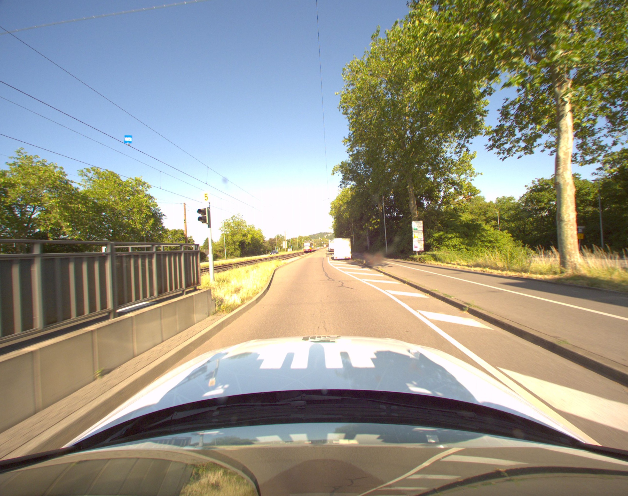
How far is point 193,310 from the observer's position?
442cm

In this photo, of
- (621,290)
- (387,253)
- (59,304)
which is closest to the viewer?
(59,304)

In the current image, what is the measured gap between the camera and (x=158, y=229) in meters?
37.3

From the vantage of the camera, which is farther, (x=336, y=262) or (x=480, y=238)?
(x=336, y=262)

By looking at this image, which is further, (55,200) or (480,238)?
(55,200)

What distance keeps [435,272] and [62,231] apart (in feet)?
112

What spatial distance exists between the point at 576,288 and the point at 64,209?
117ft

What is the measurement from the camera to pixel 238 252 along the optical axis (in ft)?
243

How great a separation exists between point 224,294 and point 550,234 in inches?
1925

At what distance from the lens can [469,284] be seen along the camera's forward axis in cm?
753

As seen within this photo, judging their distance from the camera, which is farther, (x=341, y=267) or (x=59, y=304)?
(x=341, y=267)

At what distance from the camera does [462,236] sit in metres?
17.1

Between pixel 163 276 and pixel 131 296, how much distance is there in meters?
0.67

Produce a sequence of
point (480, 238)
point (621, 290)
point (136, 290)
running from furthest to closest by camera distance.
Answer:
1. point (480, 238)
2. point (621, 290)
3. point (136, 290)

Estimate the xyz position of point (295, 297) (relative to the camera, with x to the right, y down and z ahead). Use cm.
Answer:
(-72, 156, 728)

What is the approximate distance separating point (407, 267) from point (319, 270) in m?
5.58

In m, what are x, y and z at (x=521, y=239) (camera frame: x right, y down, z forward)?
(15.80, -0.53, 18.26)

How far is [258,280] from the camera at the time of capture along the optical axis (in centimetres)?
914

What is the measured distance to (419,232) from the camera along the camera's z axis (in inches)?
710

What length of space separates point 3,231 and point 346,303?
33.1 m

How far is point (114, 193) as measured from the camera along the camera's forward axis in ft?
101

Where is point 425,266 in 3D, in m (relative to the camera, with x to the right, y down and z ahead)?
(6.27, 1.12, 13.71)

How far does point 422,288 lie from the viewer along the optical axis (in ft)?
25.8
